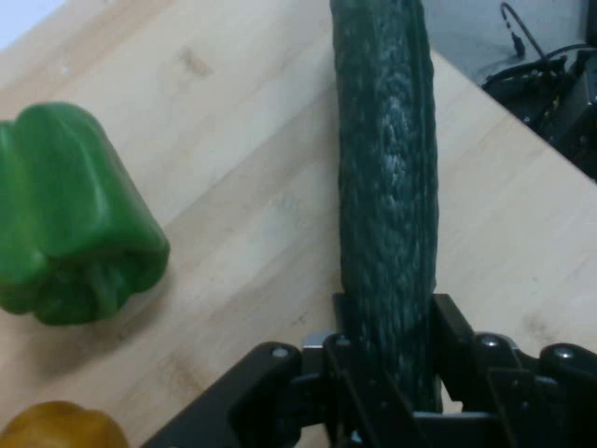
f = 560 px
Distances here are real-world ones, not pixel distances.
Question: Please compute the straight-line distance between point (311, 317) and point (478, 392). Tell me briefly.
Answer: approx 13.4 cm

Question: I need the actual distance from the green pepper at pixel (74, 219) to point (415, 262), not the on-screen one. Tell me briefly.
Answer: I get 12.1 cm.

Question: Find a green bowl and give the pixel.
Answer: I don't see a green bowl.

